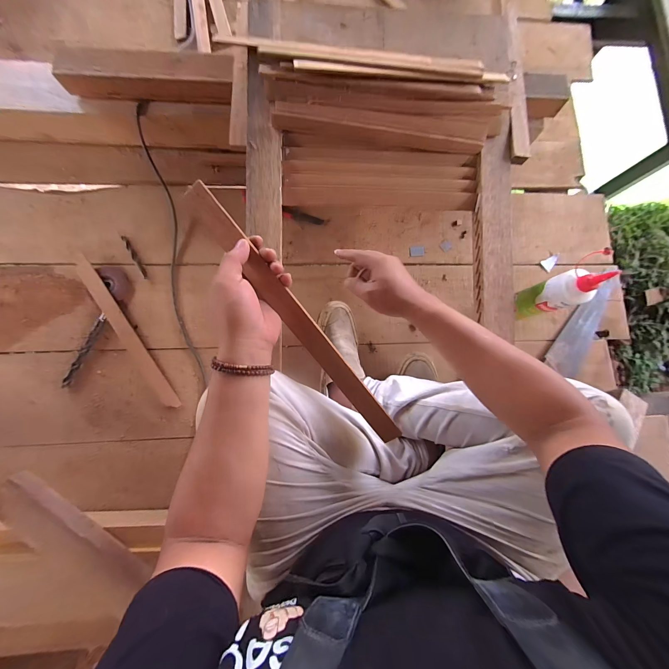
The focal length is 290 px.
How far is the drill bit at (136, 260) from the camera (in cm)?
64.9
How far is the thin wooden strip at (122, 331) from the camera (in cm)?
62.2
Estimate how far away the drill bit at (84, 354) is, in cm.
60.9
